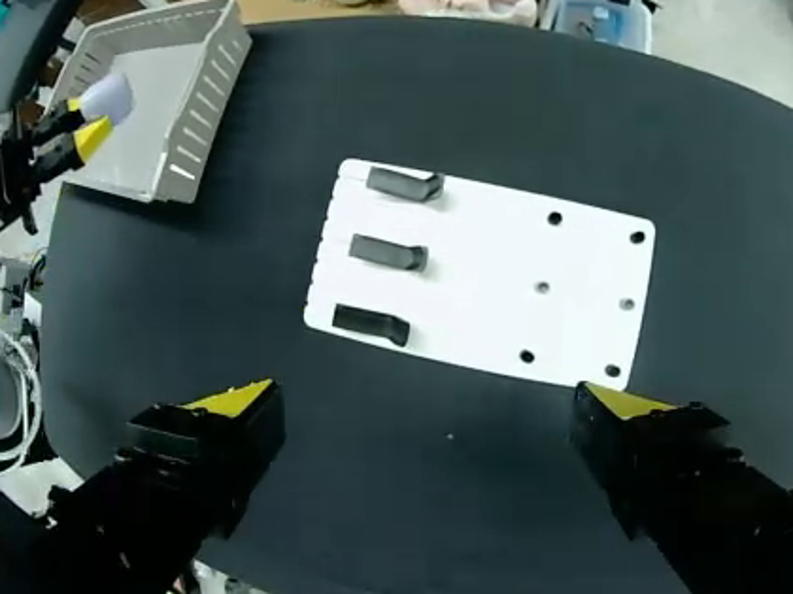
Is the white board's width under 9.3 cm?
1: No 2: Yes
=> 1
Give me the depth of the basket @ (180, 51).
1: 43.0 cm 2: 69.0 cm
=> 1
Camera-to-white board range?
1: 33.1 cm 2: 63.2 cm
=> 1
